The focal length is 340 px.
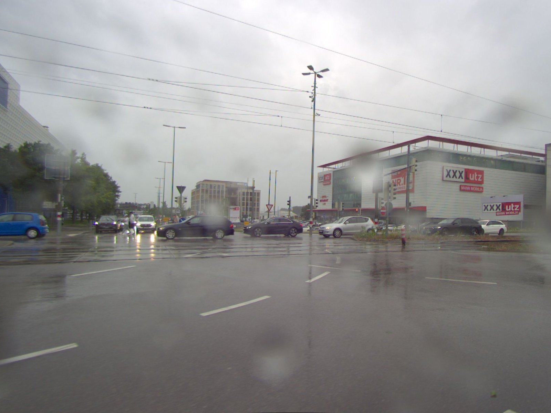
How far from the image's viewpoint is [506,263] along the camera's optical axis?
14760mm

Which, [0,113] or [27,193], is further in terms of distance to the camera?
[0,113]

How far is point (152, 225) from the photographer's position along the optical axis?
33.5 meters

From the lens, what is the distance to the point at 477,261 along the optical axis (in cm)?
1032

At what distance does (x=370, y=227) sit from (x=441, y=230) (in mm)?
5968

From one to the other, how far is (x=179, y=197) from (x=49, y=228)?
11256 millimetres

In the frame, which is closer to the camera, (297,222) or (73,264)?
(73,264)

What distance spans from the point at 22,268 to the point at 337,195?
28499 millimetres

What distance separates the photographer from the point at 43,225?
2057 cm

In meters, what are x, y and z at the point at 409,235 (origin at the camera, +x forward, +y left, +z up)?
(21.88, -8.85, -1.84)

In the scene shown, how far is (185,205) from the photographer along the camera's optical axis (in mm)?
27941

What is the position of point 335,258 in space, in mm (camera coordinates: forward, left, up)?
(10387, -1875, -1536)

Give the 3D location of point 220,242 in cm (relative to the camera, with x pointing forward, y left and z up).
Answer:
(2043, 325, -209)

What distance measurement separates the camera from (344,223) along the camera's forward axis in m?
23.2

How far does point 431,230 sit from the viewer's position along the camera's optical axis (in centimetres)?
2371

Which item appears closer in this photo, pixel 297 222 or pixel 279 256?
pixel 279 256

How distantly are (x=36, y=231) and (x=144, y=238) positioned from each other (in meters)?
13.0

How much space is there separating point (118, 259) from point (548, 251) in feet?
51.1

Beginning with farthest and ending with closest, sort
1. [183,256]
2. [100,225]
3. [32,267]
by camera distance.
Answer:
[100,225], [183,256], [32,267]

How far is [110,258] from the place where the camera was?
31.9 feet

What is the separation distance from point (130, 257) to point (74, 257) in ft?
4.73

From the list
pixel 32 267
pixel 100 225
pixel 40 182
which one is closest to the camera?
pixel 32 267

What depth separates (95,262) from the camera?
9072 mm
